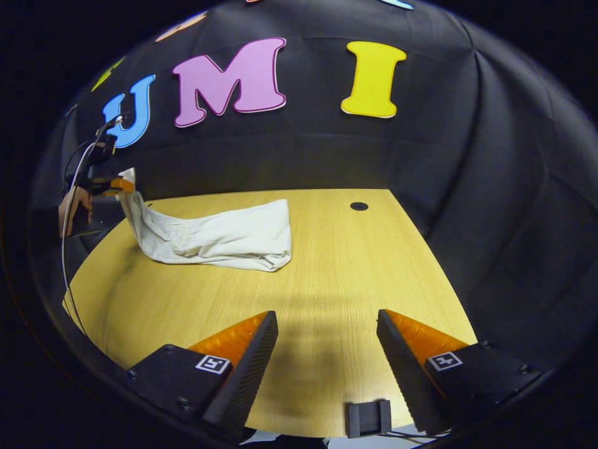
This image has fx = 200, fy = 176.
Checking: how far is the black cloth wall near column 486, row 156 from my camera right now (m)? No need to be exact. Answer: 0.35
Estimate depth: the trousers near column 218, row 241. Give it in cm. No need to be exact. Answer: 43
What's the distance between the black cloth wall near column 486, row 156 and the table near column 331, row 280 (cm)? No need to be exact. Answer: 60
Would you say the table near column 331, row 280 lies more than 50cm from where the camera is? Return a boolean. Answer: false
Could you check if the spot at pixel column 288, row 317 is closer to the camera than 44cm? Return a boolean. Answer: true
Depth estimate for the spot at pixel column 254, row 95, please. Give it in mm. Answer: 430
